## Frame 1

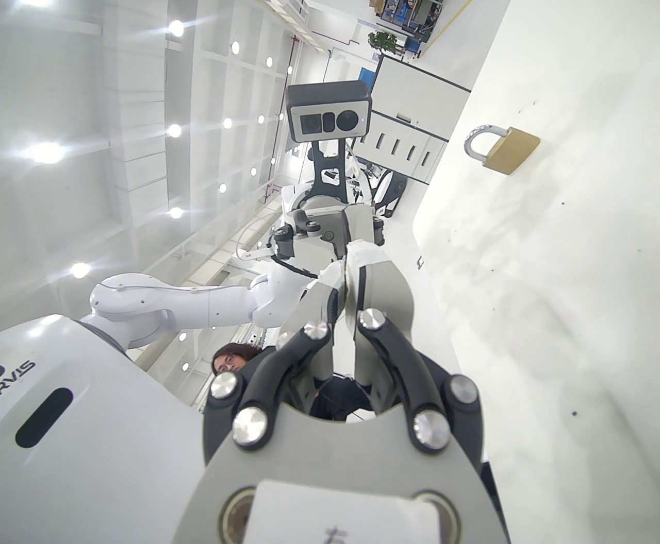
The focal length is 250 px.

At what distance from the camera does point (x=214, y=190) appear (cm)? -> 505.8 centimetres.
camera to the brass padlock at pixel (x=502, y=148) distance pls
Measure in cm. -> 24.6 centimetres.
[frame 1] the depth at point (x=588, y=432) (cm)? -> 12.2 centimetres.
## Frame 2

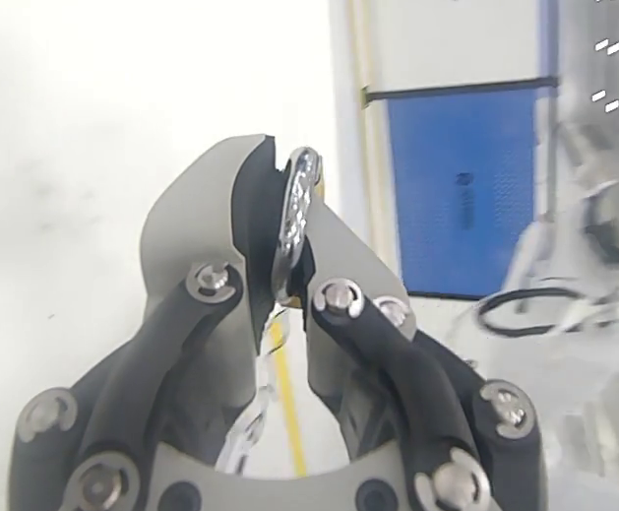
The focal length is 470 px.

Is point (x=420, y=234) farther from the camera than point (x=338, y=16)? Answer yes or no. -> Yes.
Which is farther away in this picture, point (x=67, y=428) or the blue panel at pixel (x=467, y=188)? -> The blue panel at pixel (x=467, y=188).
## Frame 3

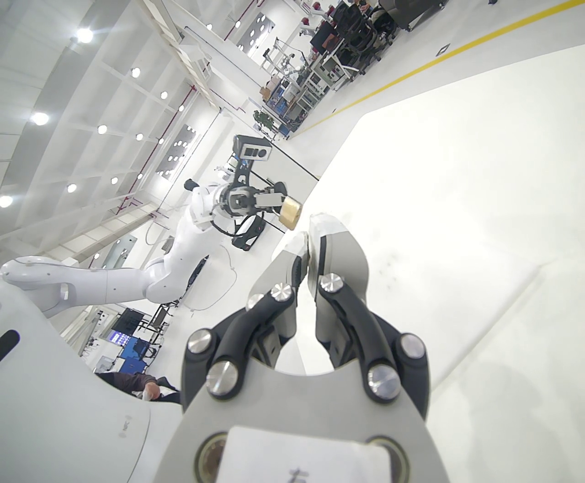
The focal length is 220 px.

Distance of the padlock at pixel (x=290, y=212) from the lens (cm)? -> 33.2 centimetres.
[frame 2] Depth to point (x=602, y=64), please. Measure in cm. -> 528.5 centimetres.
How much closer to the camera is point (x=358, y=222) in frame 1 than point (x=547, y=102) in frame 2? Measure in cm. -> 246.1 centimetres.
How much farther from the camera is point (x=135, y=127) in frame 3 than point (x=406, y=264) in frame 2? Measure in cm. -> 140.1 centimetres.
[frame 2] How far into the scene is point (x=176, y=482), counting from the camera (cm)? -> 6.7 centimetres.
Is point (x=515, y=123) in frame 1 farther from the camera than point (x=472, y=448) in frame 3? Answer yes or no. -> Yes.
